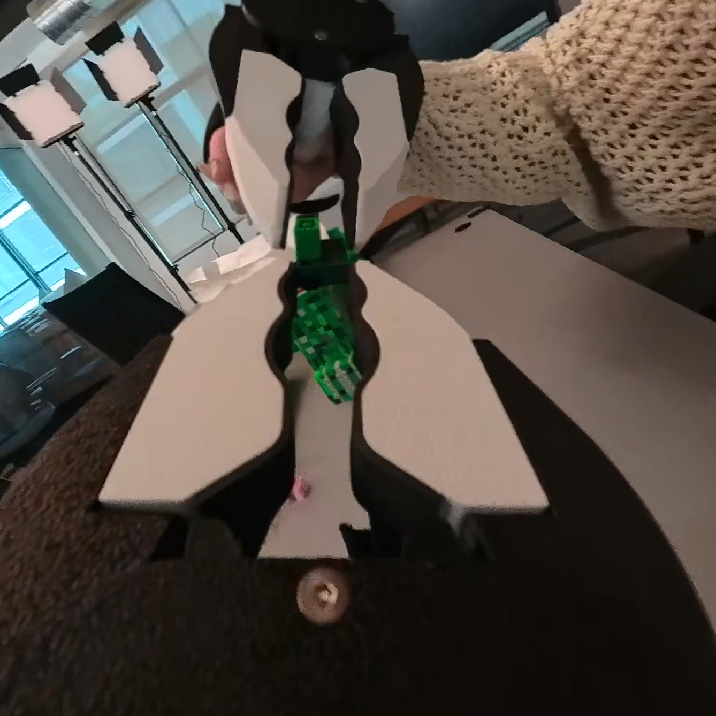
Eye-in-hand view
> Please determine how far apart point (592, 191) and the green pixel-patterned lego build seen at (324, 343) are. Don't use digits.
twelve inches
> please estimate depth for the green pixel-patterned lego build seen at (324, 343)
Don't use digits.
twenty inches
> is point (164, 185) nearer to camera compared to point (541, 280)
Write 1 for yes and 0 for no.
0
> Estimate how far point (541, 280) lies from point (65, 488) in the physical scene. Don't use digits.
twenty-two inches
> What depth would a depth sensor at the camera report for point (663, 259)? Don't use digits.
fifty-six inches
